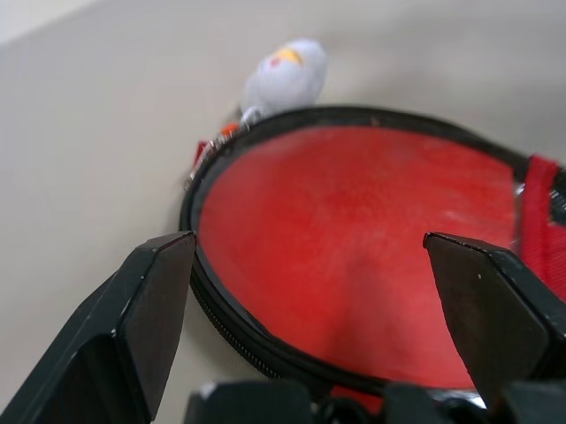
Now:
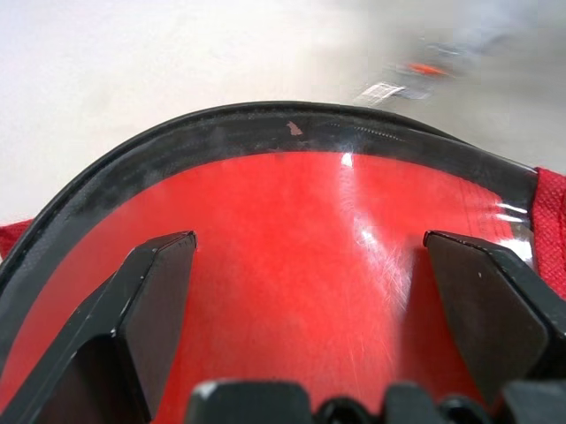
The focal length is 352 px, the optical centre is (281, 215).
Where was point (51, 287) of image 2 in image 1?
[233, 184]
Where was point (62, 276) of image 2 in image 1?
[239, 179]
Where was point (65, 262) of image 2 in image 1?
[240, 173]
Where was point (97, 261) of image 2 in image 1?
[259, 175]
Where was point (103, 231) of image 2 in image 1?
[262, 161]
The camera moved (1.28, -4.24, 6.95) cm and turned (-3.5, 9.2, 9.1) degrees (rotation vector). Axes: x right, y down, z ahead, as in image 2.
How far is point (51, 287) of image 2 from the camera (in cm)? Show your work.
Match in image 1: (233, 184)
Lens distortion: small
With the camera's turn undone = (233, 184) rotated by (3.5, -9.2, -9.1) degrees = (167, 174)
Shift in x = 167 - 51 = 116 px
Pixels from centre = 167 - 281 = -114 px
Depth = (focal length * move right - pixels from centre * move ahead) / shift = (352 * 1.28 - (-114) * 6.95) / 116 = (450.56 - (-792.3)) / 116 = 1242.86 / 116 = 10.7 cm
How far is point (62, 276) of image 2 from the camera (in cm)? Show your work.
Match in image 1: (239, 179)
Lens distortion: small
With the camera's turn undone = (239, 179) rotated by (3.5, -9.2, -9.1) degrees = (172, 168)
Shift in x = 172 - 62 = 110 px
Pixels from centre = 172 - 281 = -109 px
Depth = (focal length * move right - pixels from centre * move ahead) / shift = (352 * 1.28 - (-109) * 6.95) / 110 = (450.56 - (-757.55)) / 110 = 1208.11 / 110 = 11.0 cm
